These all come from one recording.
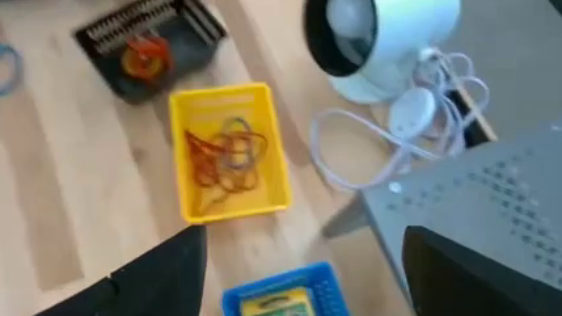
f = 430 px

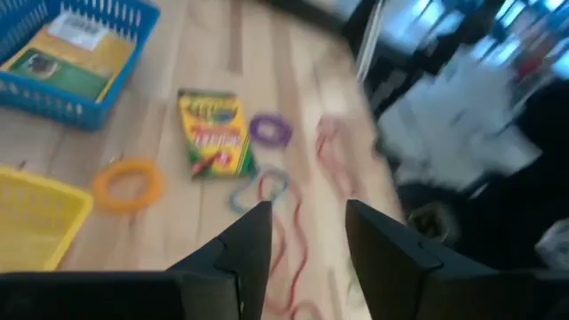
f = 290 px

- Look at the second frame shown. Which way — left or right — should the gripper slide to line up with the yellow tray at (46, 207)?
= left
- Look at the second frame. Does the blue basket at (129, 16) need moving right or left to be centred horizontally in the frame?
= right
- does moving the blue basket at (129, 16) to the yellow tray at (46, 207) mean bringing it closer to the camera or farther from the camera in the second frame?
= closer
